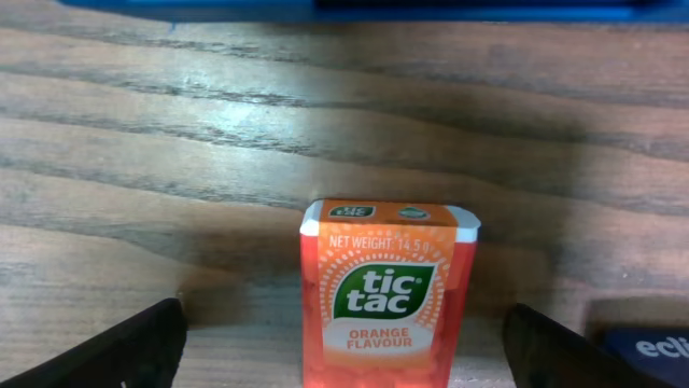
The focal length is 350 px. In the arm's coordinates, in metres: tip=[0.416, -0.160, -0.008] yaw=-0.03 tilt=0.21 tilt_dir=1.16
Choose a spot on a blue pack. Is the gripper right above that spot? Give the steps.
Blue pack: pixel (649, 347)
Spot straight below the gripper: (338, 324)
Gap right in the picture ≈ 0.080 m
Gap up in the picture ≈ -0.003 m
Picture right, in the arm's axes = (cos(yaw), sin(yaw)) = (cos(-0.03), sin(-0.03)) = (1.000, -0.030)
Picture up, in the arm's axes = (-sin(yaw), cos(yaw)) = (0.030, 1.000)
Move = gap right · picture right + gap up · picture up = 0.080 · (1.000, -0.030) + (-0.003) · (0.030, 1.000) = (0.080, -0.005) m
Goal = tip + move = (0.416, -0.160) + (0.080, -0.005) = (0.496, -0.165) m
Distance to move = √(0.080² + (-0.005)²) = 0.080 m
Lined up (within 0.02 m)? 0.080 ≥ 0.02, so no
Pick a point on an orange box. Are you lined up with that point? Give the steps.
Orange box: pixel (389, 291)
Spot straight below the gripper: (338, 324)
Gap right in the picture ≈ 0.011 m
Gap up in the picture ≈ 0.017 m
Picture right, in the arm's axes = (cos(yaw), sin(yaw)) = (cos(-0.03), sin(-0.03)) = (1.000, -0.030)
Picture up, in the arm's axes = (-sin(yaw), cos(yaw)) = (0.030, 1.000)
Move = gap right · picture right + gap up · picture up = 0.011 · (1.000, -0.030) + 0.017 · (0.030, 1.000) = (0.012, 0.017) m
Goal = tip + move = (0.416, -0.160) + (0.012, 0.017) = (0.428, -0.143) m
Distance to move = √(0.012² + 0.017²) = 0.021 m
Lined up (within 0.02 m)? 0.021 ≥ 0.02, so no
